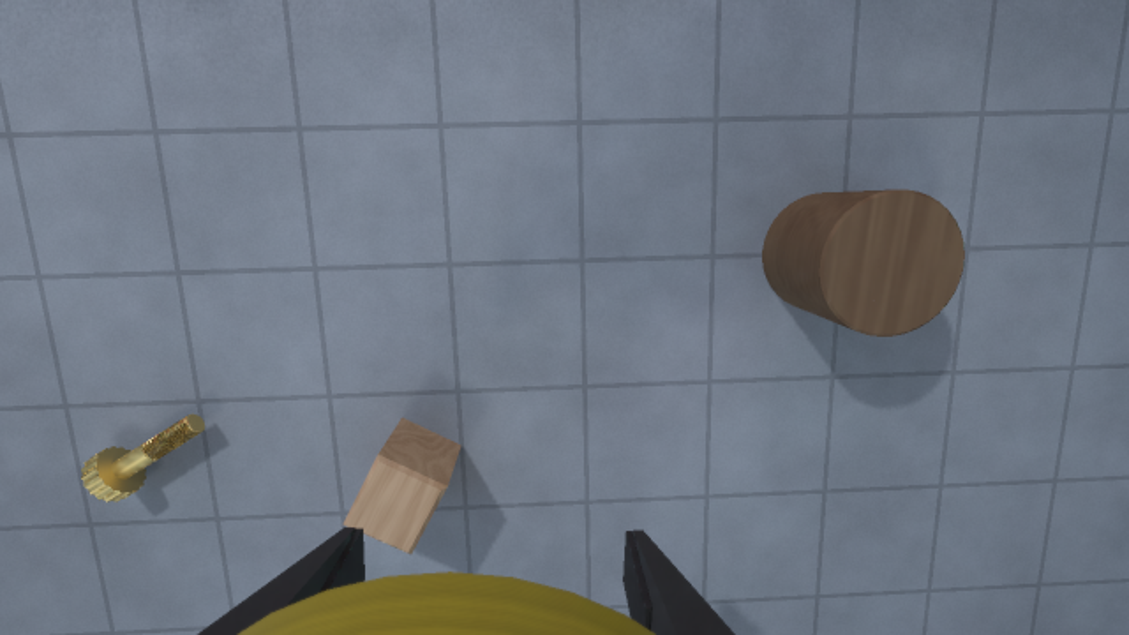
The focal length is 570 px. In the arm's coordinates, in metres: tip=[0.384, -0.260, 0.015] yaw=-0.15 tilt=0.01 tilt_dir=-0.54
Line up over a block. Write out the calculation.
Block: at (404, 485)
Going straight down, the gripper lands at: (512, 423)
Error right in the picture ~ -0.033 m
Error up in the picture ~ -0.008 m
Picture right, in the arm's axes = (cos(yaw), sin(yaw)) = (cos(-0.15), sin(-0.15)) = (0.989, -0.149)
Picture up, in the arm's axes = (-sin(yaw), cos(yaw)) = (0.149, 0.989)
Move = error right * picture right + error up * picture up = -0.033 * (0.989, -0.149) + (-0.008) * (0.149, 0.989) = (-0.034, -0.003) m
Goal = tip + move = (0.384, -0.260) + (-0.034, -0.003) = (0.350, -0.263) m
Distance to move = sqrt((-0.034)**2 + (-0.003)**2) = 0.034 m
Lined up to begin with (within 0.02 m)? 0.034 >= 0.02, so no
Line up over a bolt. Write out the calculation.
Bolt: at (126, 468)
Going straight down, the gripper lands at: (512, 423)
Error right in the picture ~ -0.138 m
Error up in the picture ~ -0.014 m
Picture right, in the arm's axes = (cos(yaw), sin(yaw)) = (cos(-0.15), sin(-0.15)) = (0.989, -0.149)
Picture up, in the arm's axes = (-sin(yaw), cos(yaw)) = (0.149, 0.989)
Move = error right * picture right + error up * picture up = -0.138 * (0.989, -0.149) + (-0.014) * (0.149, 0.989) = (-0.139, 0.007) m
Goal = tip + move = (0.384, -0.260) + (-0.139, 0.007) = (0.245, -0.253) m
Distance to move = sqrt((-0.139)**2 + 0.007**2) = 0.139 m
Lined up to begin with (within 0.02 m)? 0.139 >= 0.02, so no
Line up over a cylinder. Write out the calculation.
Cylinder: at (867, 258)
Going straight down, the gripper lands at: (512, 423)
Error right in the picture ~ 0.105 m
Error up in the picture ~ 0.072 m
Picture right, in the arm's axes = (cos(yaw), sin(yaw)) = (cos(-0.15), sin(-0.15)) = (0.989, -0.149)
Picture up, in the arm's axes = (-sin(yaw), cos(yaw)) = (0.149, 0.989)
Move = error right * picture right + error up * picture up = 0.105 * (0.989, -0.149) + 0.072 * (0.149, 0.989) = (0.115, 0.056) m
Goal = tip + move = (0.384, -0.260) + (0.115, 0.056) = (0.499, -0.204) m
Distance to move = sqrt(0.115**2 + 0.056**2) = 0.128 m
Lined up to begin with (within 0.02 m)? 0.128 >= 0.02, so no
